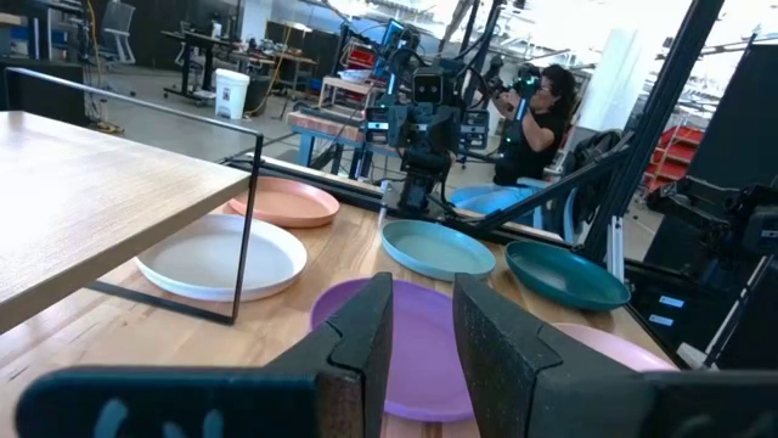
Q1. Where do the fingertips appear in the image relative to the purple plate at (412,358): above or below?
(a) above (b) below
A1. (a) above

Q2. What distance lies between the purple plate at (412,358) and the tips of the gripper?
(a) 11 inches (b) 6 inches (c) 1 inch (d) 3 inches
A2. (a) 11 inches

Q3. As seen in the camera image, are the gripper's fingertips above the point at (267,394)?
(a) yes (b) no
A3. (a) yes

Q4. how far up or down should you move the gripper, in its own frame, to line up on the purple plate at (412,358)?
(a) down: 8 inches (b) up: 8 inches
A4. (a) down: 8 inches

